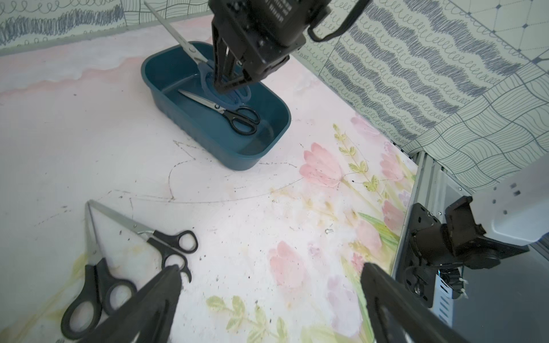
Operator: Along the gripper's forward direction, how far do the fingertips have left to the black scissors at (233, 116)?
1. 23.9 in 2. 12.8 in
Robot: 2. 12.8 in
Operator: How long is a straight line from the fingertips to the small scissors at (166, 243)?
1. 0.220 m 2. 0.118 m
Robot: 1. 0.220 m
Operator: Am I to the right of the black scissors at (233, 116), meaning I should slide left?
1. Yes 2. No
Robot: 1. Yes
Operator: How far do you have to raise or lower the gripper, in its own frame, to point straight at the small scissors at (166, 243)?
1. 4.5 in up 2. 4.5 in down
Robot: 2. 4.5 in down
